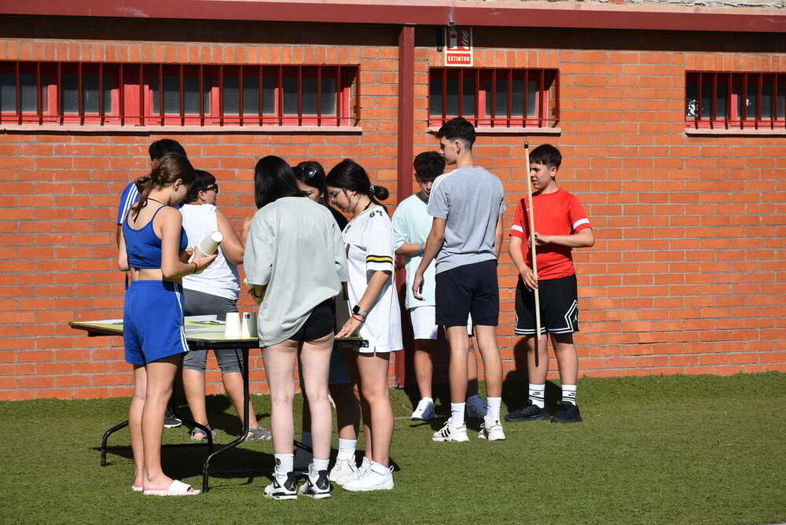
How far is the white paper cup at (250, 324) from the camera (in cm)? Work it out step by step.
Edge pixels: (248, 312), (249, 337)
True size ≈ 14.1 cm
Apparent size = √((249 - 248)² + (337 - 312)²) = 25 px
Focal length ≈ 2180 px
Distance = focal length · true size / apparent size = 2180 · 14.1 / 25 = 1229.5 cm
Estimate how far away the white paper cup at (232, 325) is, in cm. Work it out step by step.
Edge pixels: (233, 312), (233, 338)
True size ≈ 14.3 cm
Apparent size = 338 - 312 = 26 px
Distance = focal length · true size / apparent size = 2180 · 14.3 / 26 = 1199.0 cm
